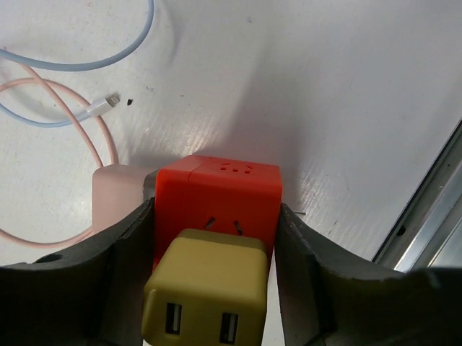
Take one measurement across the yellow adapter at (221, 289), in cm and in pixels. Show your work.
Actual span ≈ 3.9 cm
Edges: (145, 286), (266, 291)
Apparent span = √((266 - 145)² + (291 - 286)²) = 121 px
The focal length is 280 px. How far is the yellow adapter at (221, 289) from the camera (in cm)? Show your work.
Depth = focal length · actual span / apparent span = 280 · 3.9 / 121 = 9.0 cm
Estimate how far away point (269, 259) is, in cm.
12.7
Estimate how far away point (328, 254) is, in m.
0.081
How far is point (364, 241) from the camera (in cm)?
18.6
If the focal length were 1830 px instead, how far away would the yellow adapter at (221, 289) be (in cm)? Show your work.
Depth = focal length · actual span / apparent span = 1830 · 3.9 / 121 = 59.0 cm
